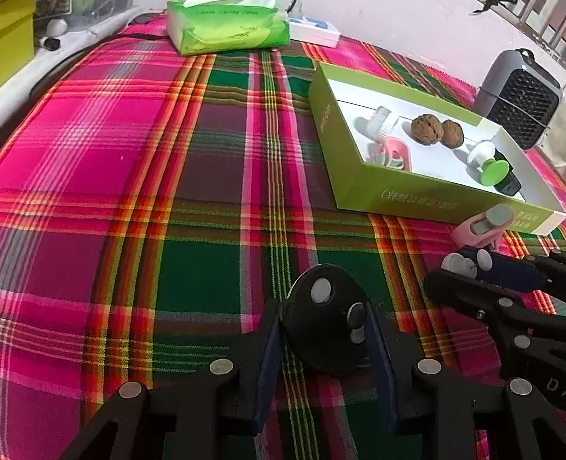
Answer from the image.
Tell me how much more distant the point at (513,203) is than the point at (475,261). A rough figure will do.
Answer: 3 centimetres.
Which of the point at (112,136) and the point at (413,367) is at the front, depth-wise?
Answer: The point at (413,367).
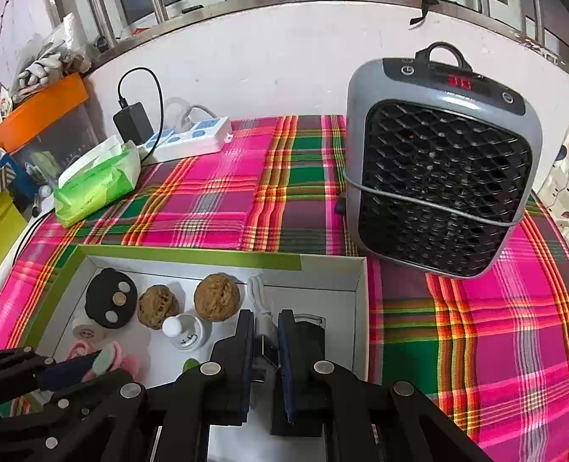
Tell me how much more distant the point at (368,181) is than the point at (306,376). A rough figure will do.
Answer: 6 centimetres.
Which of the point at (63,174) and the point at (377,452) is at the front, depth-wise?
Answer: The point at (377,452).
